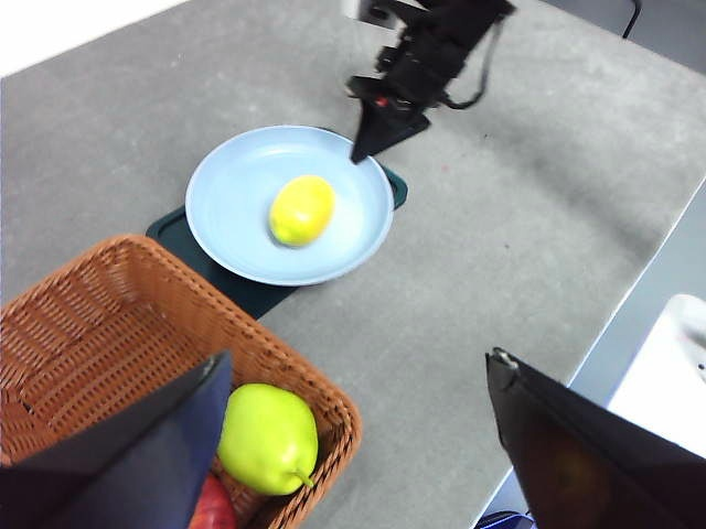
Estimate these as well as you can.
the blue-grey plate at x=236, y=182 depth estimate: 58.9 centimeters
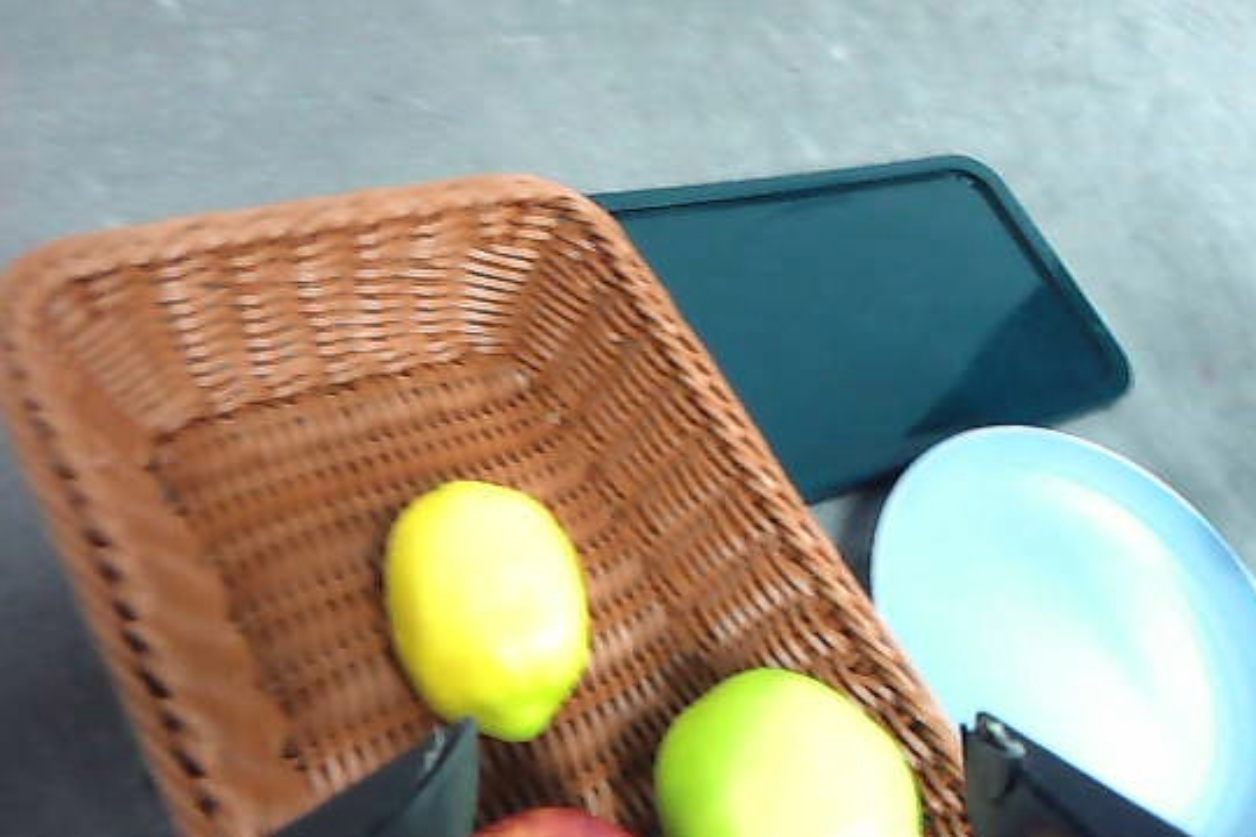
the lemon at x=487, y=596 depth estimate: 28.7 centimeters
